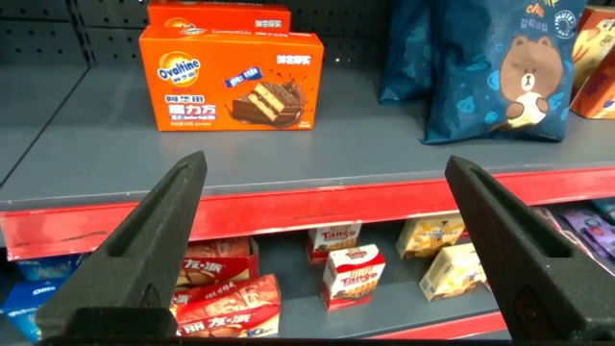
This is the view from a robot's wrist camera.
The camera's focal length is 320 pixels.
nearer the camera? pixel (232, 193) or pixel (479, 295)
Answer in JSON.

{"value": "pixel (232, 193)"}

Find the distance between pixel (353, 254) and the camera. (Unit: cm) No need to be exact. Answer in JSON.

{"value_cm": 59}

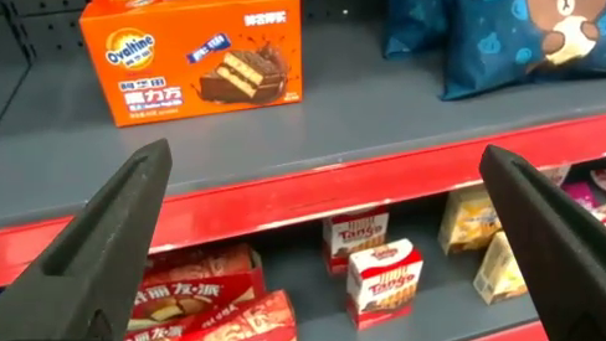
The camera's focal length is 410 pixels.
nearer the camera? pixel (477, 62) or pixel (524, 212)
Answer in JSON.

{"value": "pixel (524, 212)"}

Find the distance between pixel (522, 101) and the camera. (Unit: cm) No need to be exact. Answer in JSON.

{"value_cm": 38}

